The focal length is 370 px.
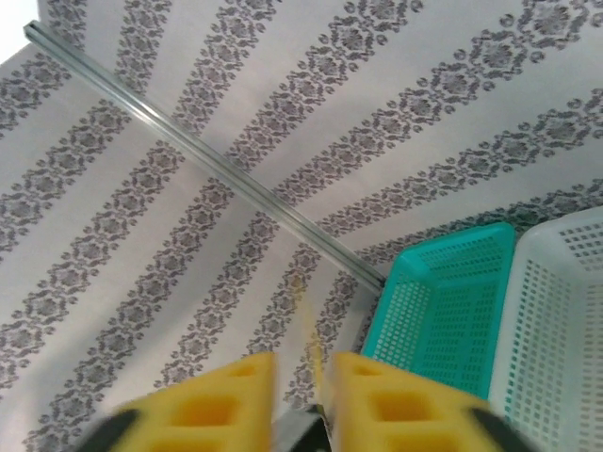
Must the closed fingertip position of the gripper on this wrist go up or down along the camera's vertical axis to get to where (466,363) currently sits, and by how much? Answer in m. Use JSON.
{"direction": "down", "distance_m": 0.187}

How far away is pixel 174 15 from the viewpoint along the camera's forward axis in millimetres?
576

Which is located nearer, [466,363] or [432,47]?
[432,47]

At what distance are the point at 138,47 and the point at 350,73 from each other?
403 millimetres

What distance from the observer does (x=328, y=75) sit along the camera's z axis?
553mm

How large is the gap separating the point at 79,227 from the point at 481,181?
721mm

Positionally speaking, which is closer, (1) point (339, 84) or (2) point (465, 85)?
(2) point (465, 85)

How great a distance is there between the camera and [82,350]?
65.7 cm

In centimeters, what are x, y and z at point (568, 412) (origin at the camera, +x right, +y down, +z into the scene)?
(32.9, 22.6, 45.2)

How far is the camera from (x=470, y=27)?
0.42 meters

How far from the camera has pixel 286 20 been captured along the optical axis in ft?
1.66

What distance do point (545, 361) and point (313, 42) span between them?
529 mm

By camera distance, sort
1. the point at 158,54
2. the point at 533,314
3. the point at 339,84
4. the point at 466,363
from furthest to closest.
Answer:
the point at 158,54 > the point at 466,363 > the point at 339,84 > the point at 533,314

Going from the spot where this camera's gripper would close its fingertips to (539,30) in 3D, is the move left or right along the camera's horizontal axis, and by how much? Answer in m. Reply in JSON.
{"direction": "right", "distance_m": 0.254}

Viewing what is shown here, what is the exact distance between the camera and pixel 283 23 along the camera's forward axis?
0.51 m

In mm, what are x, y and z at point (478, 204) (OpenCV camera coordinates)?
(306, -44, 640)

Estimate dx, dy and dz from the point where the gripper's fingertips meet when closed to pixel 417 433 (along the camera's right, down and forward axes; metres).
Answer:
(0.018, -0.003, -0.035)

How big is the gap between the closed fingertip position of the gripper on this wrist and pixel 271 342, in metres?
0.78

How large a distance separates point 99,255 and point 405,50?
0.63 meters

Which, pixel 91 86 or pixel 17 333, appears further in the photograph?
pixel 91 86

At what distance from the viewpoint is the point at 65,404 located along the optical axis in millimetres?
629

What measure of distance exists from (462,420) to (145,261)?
30.00 inches

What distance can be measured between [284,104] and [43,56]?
1.649 ft

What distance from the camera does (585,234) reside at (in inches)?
19.42

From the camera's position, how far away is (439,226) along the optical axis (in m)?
0.73

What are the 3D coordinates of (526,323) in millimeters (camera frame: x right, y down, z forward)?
(299, 125, 489)

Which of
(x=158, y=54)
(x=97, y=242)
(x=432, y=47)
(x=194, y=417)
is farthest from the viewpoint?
(x=97, y=242)
